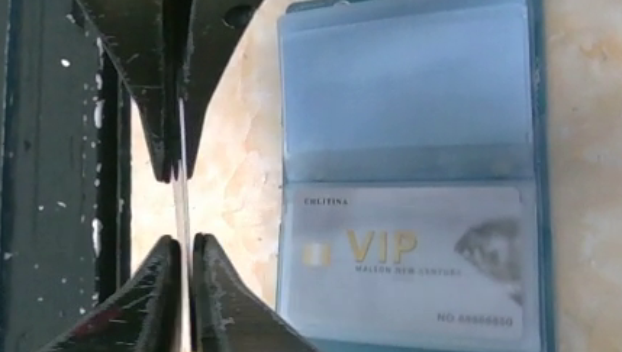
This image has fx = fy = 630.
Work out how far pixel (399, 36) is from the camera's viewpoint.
0.252 m
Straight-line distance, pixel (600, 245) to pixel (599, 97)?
0.054 m
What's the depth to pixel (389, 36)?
0.253 m
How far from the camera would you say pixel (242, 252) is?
0.282 m
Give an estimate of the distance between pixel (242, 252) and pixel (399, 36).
0.114 m
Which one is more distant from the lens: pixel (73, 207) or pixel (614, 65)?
pixel (73, 207)
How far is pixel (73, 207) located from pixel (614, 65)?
0.247 m
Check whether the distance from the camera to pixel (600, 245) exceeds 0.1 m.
yes
